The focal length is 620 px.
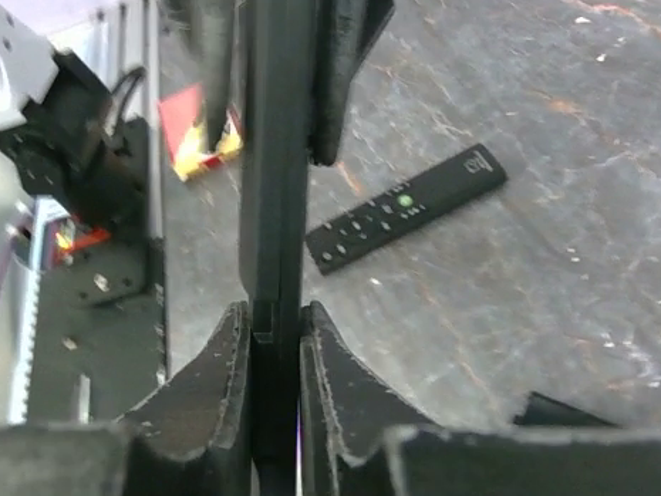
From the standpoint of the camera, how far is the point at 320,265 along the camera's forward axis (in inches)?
17.53

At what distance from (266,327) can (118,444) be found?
8.1 centimetres

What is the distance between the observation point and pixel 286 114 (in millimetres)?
102

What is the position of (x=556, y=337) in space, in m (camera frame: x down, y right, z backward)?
(0.055, 0.138, -0.390)

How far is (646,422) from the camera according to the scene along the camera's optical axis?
354 mm

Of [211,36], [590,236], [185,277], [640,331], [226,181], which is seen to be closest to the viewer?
[211,36]

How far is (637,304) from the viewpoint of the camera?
389 millimetres

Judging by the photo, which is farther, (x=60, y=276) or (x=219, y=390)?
(x=60, y=276)

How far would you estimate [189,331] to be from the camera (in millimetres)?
454

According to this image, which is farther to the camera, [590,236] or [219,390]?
[590,236]

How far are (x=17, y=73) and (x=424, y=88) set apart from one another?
0.316m

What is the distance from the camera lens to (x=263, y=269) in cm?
11.1

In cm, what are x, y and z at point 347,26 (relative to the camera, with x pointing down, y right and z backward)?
(-3.8, 0.3, -10.7)

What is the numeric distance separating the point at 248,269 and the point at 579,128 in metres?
0.414

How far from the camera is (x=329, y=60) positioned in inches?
4.18

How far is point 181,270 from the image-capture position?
48.6cm

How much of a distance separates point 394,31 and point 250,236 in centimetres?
50.5

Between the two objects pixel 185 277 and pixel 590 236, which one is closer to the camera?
pixel 590 236

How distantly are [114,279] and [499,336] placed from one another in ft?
0.966

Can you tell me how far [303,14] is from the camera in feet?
0.317

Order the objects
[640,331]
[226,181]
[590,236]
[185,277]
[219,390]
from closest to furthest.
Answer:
[219,390], [640,331], [590,236], [185,277], [226,181]

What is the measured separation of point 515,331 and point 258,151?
0.328 m

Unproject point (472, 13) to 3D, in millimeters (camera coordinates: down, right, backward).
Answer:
(-210, 126, -559)
